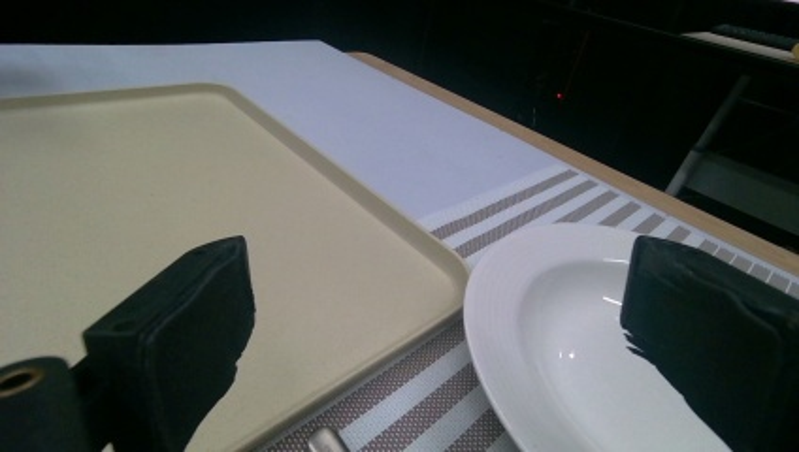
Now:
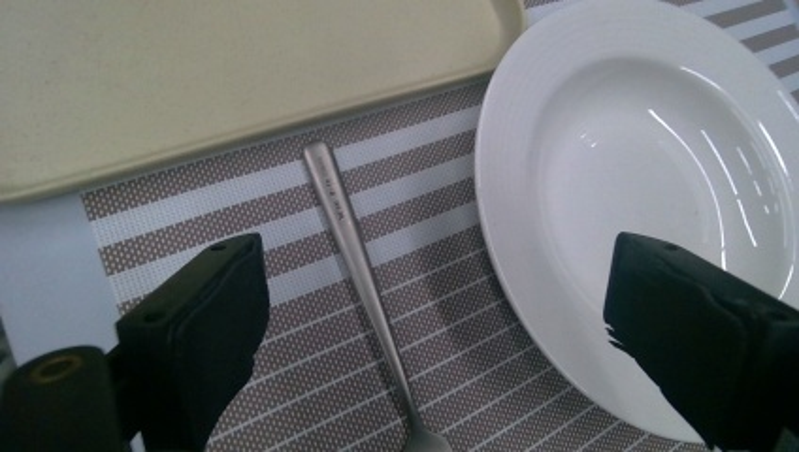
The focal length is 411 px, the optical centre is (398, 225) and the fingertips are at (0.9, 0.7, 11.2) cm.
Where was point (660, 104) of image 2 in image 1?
[607, 290]
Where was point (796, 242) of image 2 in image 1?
out of view
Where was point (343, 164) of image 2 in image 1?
[353, 445]
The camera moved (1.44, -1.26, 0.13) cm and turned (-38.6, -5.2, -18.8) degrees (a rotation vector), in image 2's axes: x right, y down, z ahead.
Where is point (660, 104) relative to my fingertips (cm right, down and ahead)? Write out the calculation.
In image 1: (607, 290)
Lens distortion: small, but the shift is too small to rely on once the turn is undone
Depth ≈ 22.5 cm
Right of the camera ≈ 14.5 cm
Down from the camera ≈ -6.7 cm
Offset = (right, down, depth) − fingertips = (14.5, -6.7, 22.5) − (0.9, 0.7, 11.2) = (13.6, -7.4, 11.3) cm
Would the fingertips close on that exact spot? no
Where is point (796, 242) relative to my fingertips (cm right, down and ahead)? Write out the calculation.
In image 1: out of view, so can't triangulate
Depth ≈ 20.7 cm
Right of the camera ≈ 20.2 cm
Down from the camera ≈ 0.8 cm
Offset = (right, down, depth) − fingertips = (20.2, 0.8, 20.7) − (0.9, 0.7, 11.2) = (19.3, 0.1, 9.5) cm
Would the fingertips close on that exact spot? no
